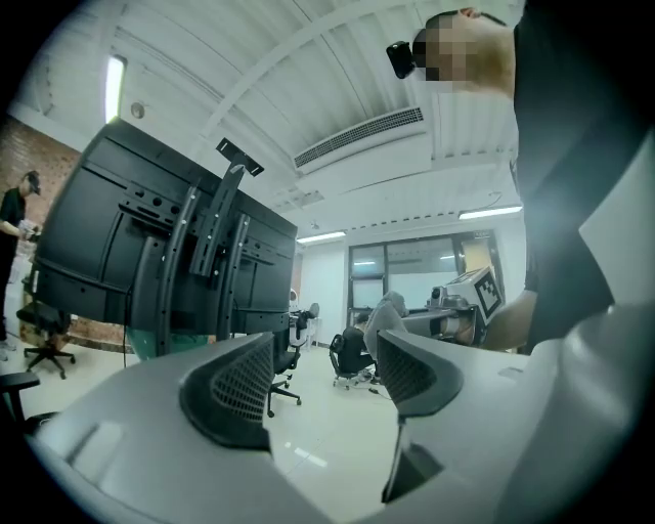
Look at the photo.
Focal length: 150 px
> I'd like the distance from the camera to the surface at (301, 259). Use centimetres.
475.8 centimetres.
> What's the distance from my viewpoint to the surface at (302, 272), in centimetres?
462.0 centimetres.
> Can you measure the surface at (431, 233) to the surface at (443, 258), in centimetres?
64.4 centimetres.
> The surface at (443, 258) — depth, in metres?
3.100 metres.
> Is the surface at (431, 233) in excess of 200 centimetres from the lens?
Yes.
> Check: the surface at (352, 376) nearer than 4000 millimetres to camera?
Yes.
